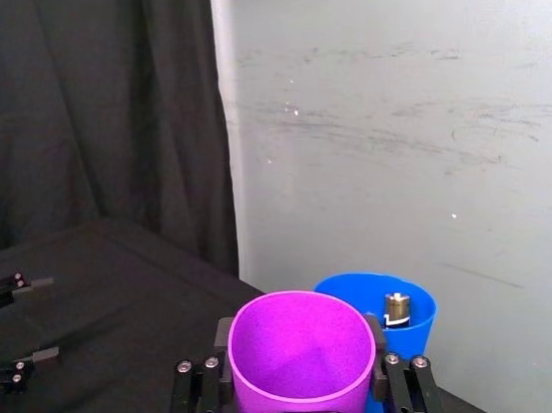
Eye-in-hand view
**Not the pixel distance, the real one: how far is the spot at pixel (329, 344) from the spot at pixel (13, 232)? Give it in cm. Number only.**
76.5

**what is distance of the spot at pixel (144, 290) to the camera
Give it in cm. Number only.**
55.7

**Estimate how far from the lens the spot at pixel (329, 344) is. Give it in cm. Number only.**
16.2

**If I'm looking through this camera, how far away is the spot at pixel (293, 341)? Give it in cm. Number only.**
16.6

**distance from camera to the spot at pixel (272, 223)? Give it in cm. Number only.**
94.7

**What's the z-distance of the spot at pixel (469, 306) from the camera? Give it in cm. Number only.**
65.6

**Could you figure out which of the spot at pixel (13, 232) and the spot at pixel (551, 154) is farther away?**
spot at pixel (13, 232)

